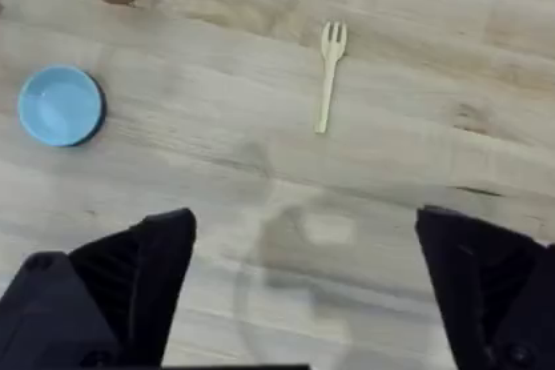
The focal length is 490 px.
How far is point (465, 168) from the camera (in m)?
0.495
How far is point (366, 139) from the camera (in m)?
0.492
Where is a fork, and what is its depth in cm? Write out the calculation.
Position in the image: (333, 35)
Endpoints: (329, 110), (335, 21)
Size in pixels = √((335 - 329)² + (110 - 21)²) = 89 px
Actual size ≈ 9.0 cm
Distance = focal length · actual size / size in pixels = 490 · 9.0 / 89 = 49.6 cm
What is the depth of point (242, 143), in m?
0.488
